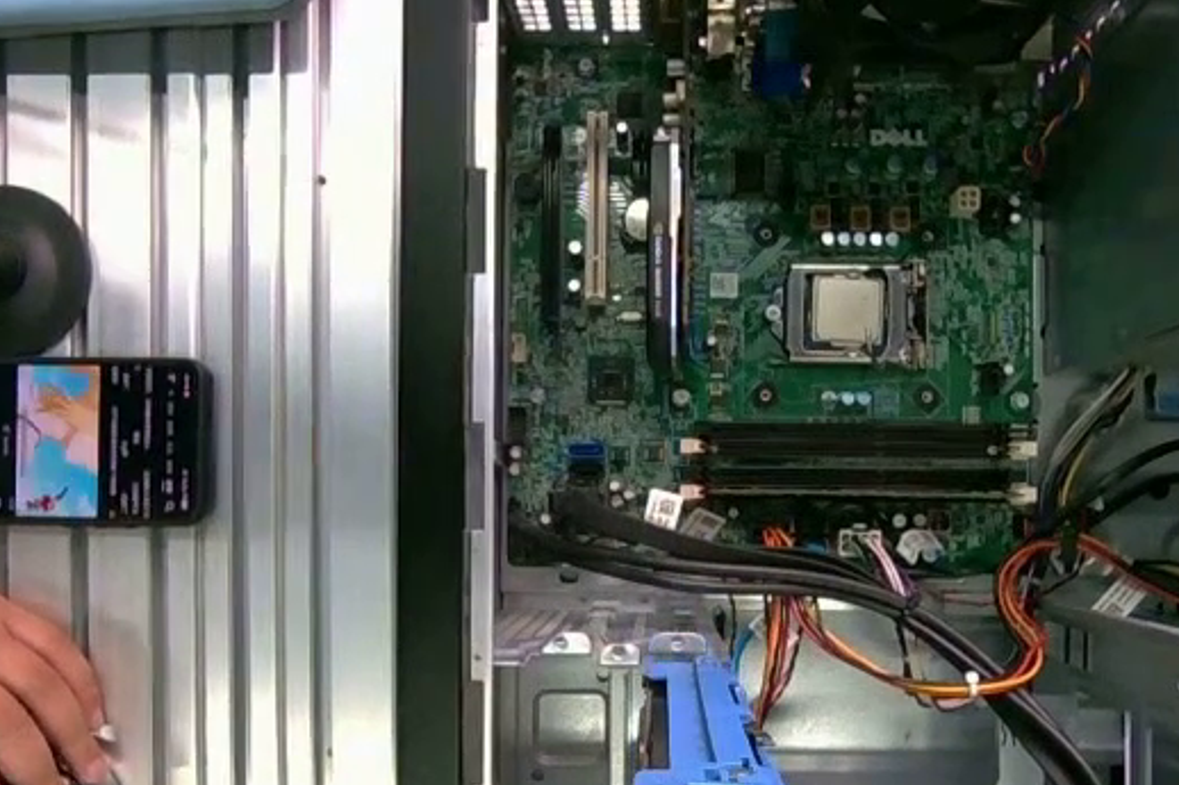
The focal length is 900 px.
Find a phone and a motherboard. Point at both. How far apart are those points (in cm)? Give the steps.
Phone: at (33, 442), depth ≈ 42.3 cm
Motherboard: at (772, 274), depth ≈ 41.6 cm
Difference in the image plane ≈ 35.8 cm
Depth difference = 42.3 - 41.6 = 0.7 cm
Straight-line distance = sqrt(difference in the image plane^2 + depth difference^2) = sqrt(35.8^2 + 0.7^2) = 35.8 cm
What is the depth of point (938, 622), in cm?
34.9
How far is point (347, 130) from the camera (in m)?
0.435
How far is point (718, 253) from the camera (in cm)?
41.7
